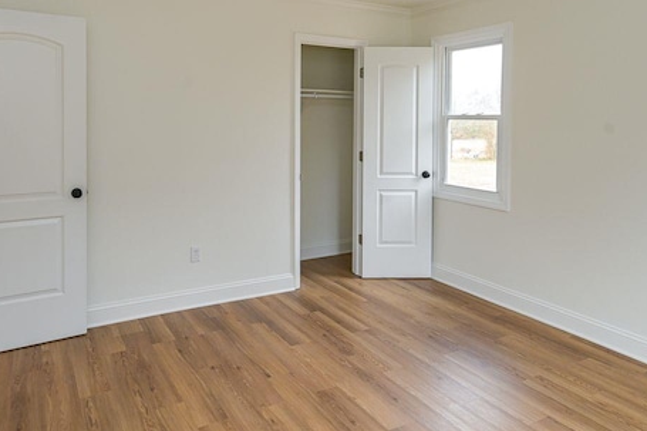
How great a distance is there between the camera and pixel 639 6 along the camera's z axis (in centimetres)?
341

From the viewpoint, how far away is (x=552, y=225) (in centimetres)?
402

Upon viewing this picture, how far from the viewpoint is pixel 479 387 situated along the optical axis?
9.92 feet

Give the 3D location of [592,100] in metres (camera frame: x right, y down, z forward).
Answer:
(1.78, -0.76, 3.70)

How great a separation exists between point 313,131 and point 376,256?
5.37ft

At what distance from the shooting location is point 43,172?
3.50m

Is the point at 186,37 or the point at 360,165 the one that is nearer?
the point at 186,37

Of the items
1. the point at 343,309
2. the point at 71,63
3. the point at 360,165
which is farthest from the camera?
the point at 360,165

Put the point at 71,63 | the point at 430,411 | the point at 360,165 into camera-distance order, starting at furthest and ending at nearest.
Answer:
1. the point at 360,165
2. the point at 71,63
3. the point at 430,411

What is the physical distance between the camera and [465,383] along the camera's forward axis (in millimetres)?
3071

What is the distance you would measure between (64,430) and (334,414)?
1296 mm

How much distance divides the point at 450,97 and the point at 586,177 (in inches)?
63.4

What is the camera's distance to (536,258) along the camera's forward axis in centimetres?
415

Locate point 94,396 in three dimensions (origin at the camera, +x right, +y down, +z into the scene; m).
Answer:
(-1.23, 0.97, 2.87)

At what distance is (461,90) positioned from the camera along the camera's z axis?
488 centimetres

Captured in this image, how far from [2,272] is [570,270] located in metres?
3.81

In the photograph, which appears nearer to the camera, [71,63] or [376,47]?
[71,63]

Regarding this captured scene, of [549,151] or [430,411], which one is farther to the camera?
[549,151]

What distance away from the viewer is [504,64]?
172 inches

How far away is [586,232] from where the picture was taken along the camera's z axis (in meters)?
3.78

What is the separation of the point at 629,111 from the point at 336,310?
7.97ft

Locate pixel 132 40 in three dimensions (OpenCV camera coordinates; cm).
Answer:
(-136, -125, 393)

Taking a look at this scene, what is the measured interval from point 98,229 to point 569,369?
3.26 meters
